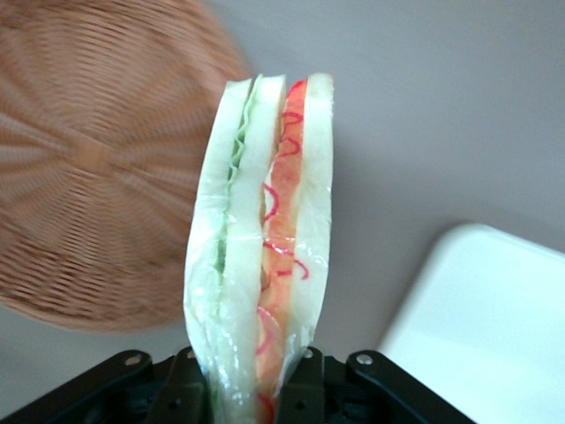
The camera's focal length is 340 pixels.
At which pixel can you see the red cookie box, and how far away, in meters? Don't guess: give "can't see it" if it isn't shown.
can't see it

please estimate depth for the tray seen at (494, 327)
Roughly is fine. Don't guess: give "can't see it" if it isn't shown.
0.32 metres

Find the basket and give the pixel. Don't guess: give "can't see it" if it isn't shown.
(88, 177)

